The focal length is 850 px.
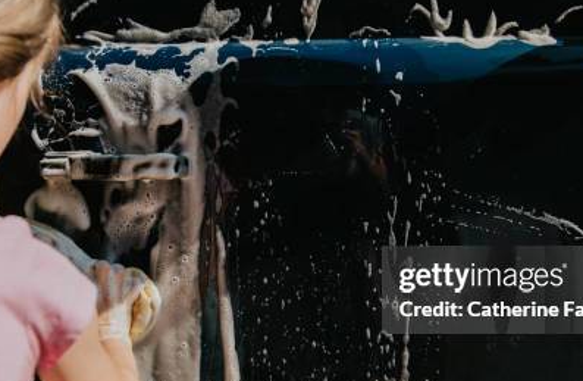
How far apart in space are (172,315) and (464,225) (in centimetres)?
52

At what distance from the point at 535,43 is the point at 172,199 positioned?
68 cm

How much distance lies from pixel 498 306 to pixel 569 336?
13 cm

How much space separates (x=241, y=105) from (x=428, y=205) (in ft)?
1.17

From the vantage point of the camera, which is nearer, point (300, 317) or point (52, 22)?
point (52, 22)

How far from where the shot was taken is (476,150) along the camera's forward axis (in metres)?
1.42

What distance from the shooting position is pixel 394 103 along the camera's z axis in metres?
1.43

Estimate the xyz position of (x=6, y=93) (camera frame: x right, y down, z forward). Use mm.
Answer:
(-301, -102, 901)

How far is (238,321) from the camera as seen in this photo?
1437mm

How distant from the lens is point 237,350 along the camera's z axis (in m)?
1.45

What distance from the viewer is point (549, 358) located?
56.8 inches

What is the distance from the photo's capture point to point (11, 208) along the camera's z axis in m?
1.45

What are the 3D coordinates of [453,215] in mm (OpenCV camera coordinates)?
(272, 42, 1426)

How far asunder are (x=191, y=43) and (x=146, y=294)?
54 cm

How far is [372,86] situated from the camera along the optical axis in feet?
4.70

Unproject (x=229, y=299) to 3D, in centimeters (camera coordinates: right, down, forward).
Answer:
(-10, 18, 144)

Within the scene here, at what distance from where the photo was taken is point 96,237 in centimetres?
144

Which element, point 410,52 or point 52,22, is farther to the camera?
point 410,52

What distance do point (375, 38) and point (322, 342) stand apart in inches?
21.1

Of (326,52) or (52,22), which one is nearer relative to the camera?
(52,22)

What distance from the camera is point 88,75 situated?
146 centimetres
